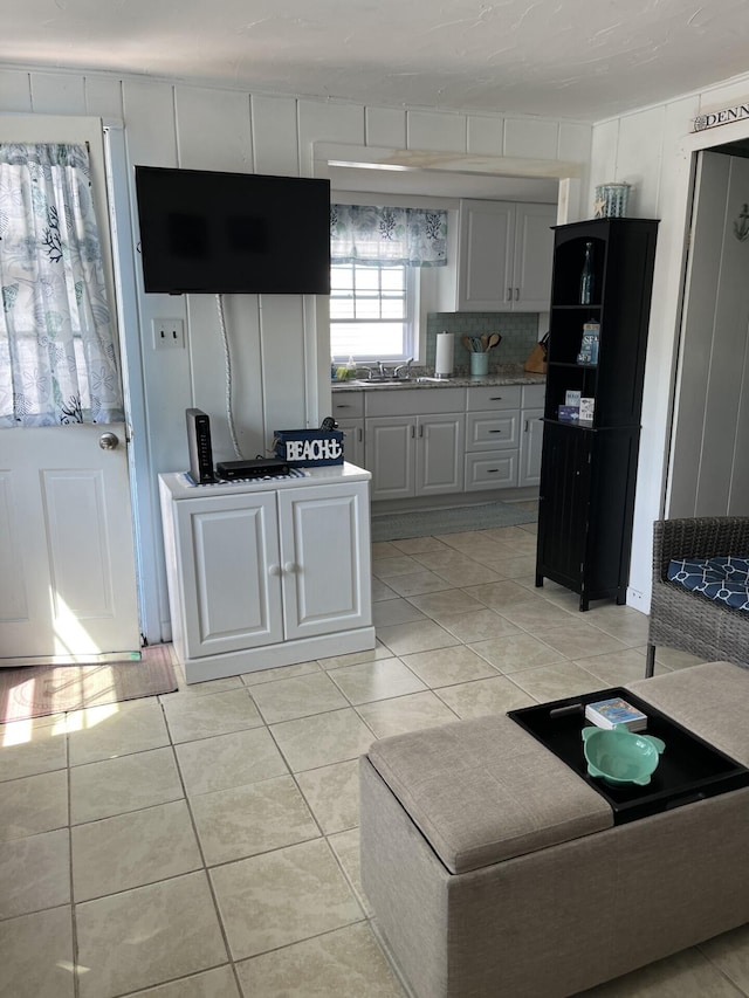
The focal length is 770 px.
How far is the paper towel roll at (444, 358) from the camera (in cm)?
569.5
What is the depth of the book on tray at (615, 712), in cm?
187.8
